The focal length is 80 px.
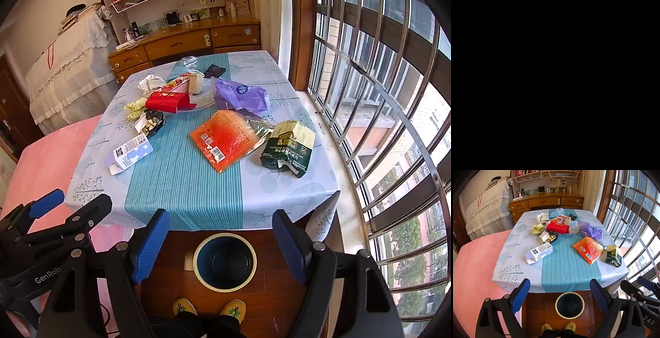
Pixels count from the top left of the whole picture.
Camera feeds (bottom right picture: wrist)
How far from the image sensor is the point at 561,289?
11.87 inches

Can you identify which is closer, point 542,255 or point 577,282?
point 577,282

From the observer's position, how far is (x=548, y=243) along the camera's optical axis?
32.8 cm

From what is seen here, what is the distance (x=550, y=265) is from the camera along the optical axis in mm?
307

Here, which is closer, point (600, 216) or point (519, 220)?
point (519, 220)

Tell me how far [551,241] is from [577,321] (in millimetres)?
867

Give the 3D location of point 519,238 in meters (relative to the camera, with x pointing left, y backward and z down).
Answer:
(0.227, -0.403, -0.119)

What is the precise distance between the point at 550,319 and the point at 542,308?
0.152 m

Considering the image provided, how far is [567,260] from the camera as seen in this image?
1.057 ft

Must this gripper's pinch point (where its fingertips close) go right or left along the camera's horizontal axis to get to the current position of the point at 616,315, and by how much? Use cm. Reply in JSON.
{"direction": "right", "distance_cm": 4.8}

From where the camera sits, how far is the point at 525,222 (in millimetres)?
511

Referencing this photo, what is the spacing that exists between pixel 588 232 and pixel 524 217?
52.6cm

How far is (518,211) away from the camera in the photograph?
102.4 centimetres

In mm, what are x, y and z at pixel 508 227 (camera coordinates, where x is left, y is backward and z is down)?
(961, -1191, -590)

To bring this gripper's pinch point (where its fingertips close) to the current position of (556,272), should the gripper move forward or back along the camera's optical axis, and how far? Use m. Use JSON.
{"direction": "forward", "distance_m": 0.162}

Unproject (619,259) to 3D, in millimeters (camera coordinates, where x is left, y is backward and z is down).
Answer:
(-269, -289, 6)

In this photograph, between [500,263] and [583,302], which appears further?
[583,302]

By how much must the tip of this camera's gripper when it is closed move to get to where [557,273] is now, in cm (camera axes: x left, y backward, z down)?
(0.6, -15.8, 2.0)

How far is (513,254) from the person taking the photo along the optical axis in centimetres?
33.7

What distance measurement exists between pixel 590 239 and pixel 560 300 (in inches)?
26.84

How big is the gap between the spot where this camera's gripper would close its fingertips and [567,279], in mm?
154

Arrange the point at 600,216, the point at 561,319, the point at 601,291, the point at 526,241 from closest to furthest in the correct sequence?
the point at 601,291
the point at 526,241
the point at 561,319
the point at 600,216

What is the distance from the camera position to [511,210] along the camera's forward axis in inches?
38.06

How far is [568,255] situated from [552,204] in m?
1.053

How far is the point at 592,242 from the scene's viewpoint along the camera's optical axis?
13.66 inches

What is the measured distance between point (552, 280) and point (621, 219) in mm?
881

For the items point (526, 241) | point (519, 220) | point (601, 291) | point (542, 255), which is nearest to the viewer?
point (601, 291)
